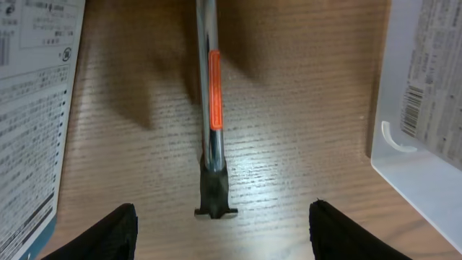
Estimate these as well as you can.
The fingertips would draw even with the orange label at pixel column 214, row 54 after a forward move of 1.2 inches.
In the plane perpendicular to the gripper's axis, the tool must move to align with the orange label by 0.3 inches left and 2.3 inches up.
